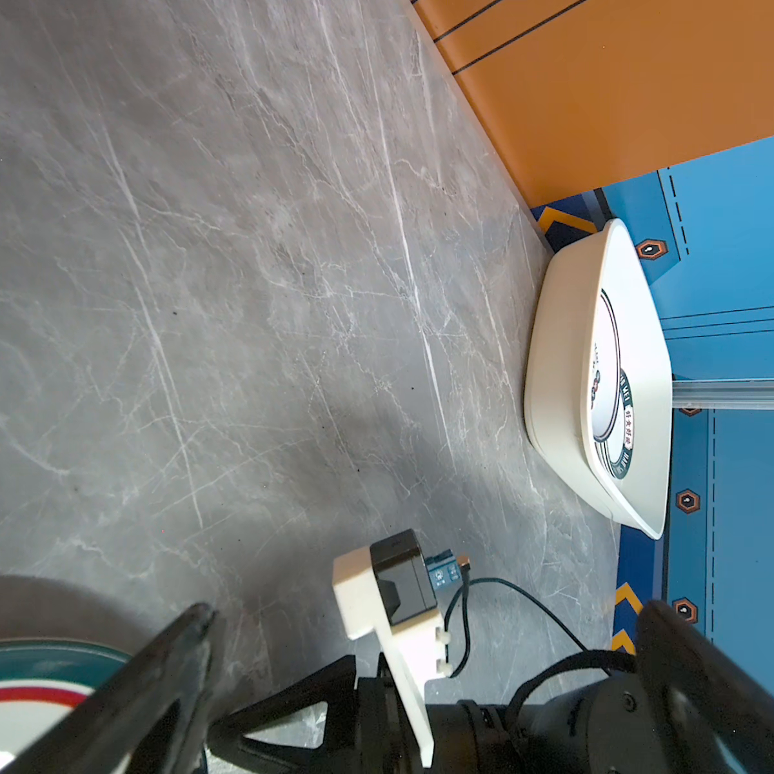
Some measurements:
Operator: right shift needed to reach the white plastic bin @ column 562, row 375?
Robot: yes
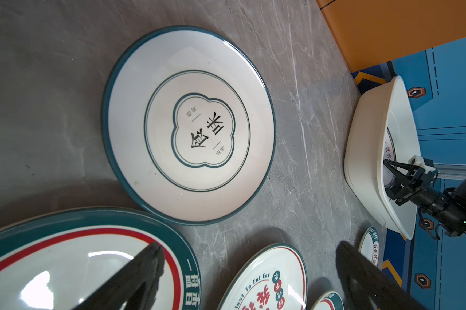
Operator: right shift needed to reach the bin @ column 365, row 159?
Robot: yes
